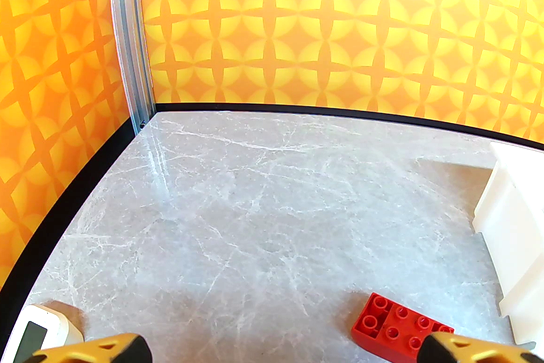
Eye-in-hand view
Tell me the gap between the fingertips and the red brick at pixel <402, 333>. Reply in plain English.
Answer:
The distance separating the red brick at pixel <402, 333> from the fingertips is 5in.
